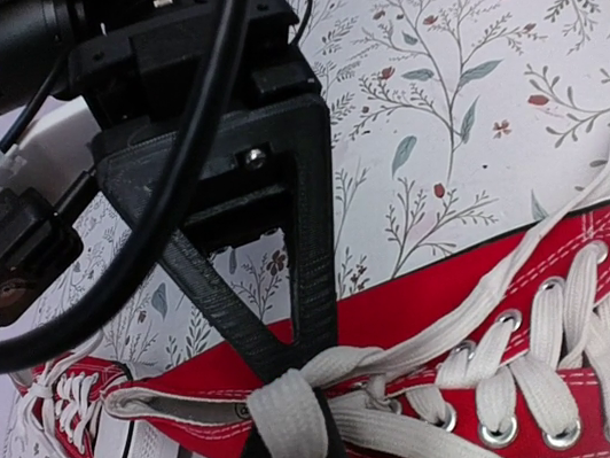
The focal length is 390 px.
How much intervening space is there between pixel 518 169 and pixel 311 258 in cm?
11.5

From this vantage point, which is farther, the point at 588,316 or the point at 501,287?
the point at 501,287

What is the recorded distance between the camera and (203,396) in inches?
5.43

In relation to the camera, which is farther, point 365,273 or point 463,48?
point 463,48

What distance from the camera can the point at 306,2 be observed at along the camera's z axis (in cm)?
38.2

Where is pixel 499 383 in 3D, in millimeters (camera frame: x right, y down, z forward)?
(48, 38, 83)

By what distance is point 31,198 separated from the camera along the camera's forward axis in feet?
0.34

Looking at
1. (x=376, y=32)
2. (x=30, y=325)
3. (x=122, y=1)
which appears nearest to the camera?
(x=122, y=1)

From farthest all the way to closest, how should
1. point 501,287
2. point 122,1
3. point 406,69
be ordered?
point 406,69 → point 122,1 → point 501,287

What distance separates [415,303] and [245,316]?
59 millimetres

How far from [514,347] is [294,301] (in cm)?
6.0

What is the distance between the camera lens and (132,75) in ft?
0.29

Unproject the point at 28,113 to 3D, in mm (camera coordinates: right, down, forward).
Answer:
(-88, -36, 99)

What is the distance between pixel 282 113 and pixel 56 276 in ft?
0.33

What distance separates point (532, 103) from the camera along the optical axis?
0.17m

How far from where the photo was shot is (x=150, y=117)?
96mm

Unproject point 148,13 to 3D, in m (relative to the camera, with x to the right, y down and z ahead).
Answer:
(-0.059, -0.080, 0.123)

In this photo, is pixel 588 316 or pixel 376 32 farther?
pixel 376 32

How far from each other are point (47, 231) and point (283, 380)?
0.273 feet

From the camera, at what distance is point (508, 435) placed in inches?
2.99

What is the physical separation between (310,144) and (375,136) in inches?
5.20

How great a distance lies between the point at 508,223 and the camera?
151mm

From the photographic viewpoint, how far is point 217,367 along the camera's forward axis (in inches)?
5.86
